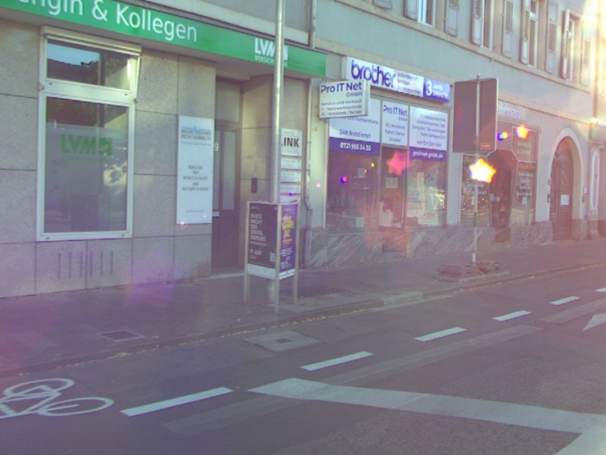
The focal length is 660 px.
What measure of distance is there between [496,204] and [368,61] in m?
9.88

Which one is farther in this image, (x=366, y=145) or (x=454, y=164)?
(x=454, y=164)

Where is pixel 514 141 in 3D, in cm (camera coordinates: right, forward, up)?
(564, 1864, 224)

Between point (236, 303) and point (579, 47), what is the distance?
18.5 metres

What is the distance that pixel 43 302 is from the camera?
750 cm

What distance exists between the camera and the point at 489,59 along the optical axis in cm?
1724

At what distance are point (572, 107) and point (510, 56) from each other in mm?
4807

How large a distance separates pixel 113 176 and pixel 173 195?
985 mm

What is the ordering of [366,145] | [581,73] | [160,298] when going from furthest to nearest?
[581,73]
[366,145]
[160,298]

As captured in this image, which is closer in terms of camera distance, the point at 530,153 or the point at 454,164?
the point at 454,164

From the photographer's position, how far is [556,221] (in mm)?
21862

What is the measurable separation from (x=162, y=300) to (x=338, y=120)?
19.4 ft

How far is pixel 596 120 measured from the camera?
23.3 metres

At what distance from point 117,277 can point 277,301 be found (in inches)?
95.3

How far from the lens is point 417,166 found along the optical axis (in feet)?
53.0

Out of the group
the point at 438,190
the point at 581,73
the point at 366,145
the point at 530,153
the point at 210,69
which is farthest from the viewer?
the point at 581,73

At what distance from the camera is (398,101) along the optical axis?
14199mm

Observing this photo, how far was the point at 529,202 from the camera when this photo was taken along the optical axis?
2036cm

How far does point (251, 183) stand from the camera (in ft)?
38.0

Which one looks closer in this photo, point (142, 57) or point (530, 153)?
point (142, 57)

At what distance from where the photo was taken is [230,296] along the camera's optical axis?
28.5ft

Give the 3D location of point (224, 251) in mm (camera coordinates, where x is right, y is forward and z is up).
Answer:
(-1377, 11488, -399)

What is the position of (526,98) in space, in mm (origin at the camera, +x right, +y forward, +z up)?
(6050, 18876, 3414)
